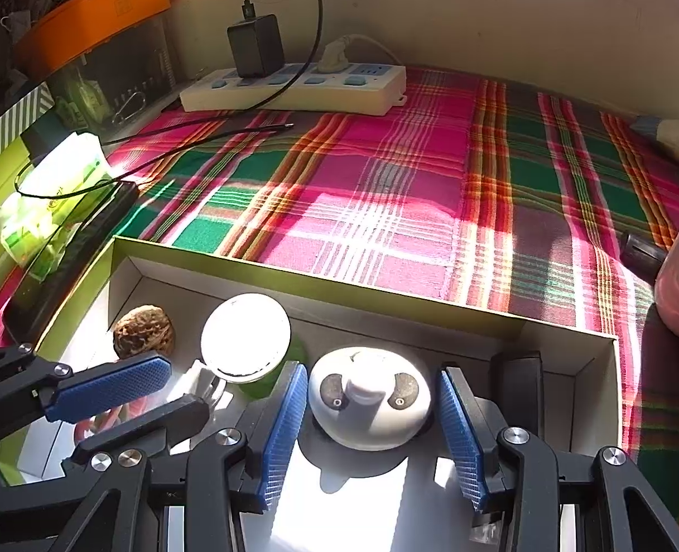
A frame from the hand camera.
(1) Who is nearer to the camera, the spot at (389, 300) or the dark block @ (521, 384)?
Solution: The dark block @ (521, 384).
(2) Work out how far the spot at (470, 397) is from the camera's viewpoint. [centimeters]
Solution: 9.0 cm.
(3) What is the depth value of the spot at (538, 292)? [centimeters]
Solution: 14.7 cm.
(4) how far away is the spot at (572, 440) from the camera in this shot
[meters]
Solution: 0.100 m.
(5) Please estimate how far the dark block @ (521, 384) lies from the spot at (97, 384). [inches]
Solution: 6.0 in.
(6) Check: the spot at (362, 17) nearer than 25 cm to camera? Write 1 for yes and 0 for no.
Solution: 0
